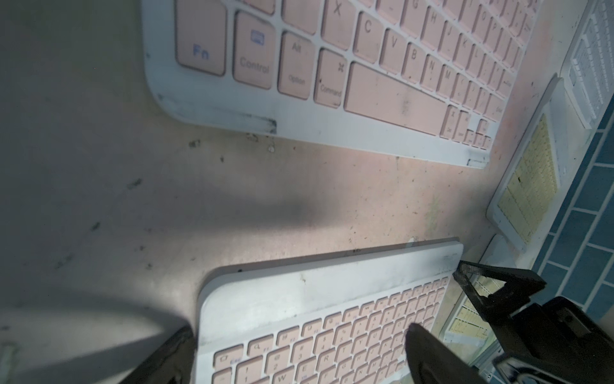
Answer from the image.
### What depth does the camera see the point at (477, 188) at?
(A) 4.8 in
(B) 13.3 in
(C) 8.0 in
C

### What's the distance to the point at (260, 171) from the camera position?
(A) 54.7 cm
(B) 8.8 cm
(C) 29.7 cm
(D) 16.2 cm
B

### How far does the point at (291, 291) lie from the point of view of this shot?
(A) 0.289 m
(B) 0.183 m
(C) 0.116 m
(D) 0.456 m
C

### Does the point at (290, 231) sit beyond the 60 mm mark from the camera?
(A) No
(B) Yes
B

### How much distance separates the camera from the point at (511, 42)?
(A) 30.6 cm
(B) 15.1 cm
B

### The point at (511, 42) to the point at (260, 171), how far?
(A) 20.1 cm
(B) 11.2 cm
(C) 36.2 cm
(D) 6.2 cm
A

